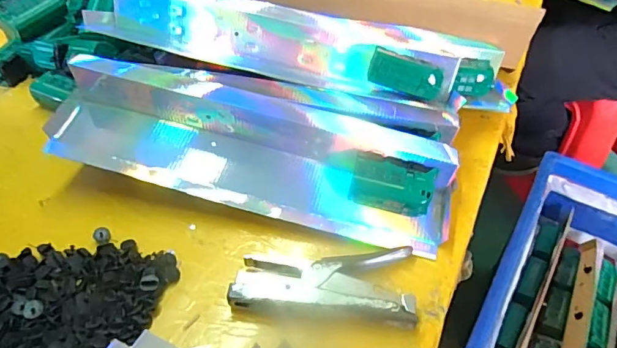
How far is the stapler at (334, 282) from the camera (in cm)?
47.5
